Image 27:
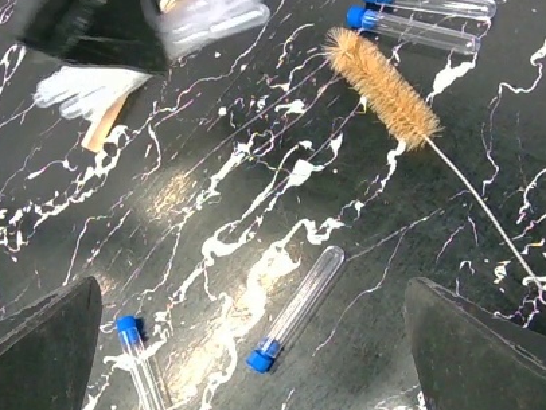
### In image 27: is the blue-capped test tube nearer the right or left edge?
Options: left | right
left

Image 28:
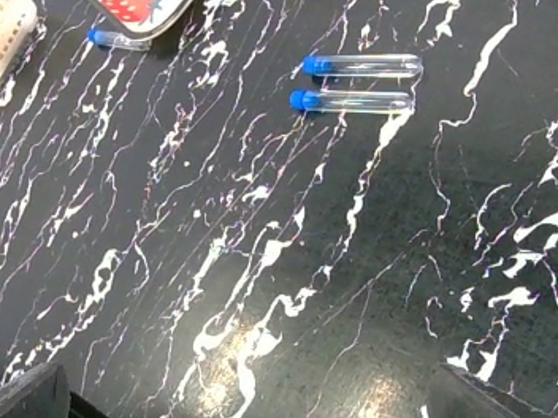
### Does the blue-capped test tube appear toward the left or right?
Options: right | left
right

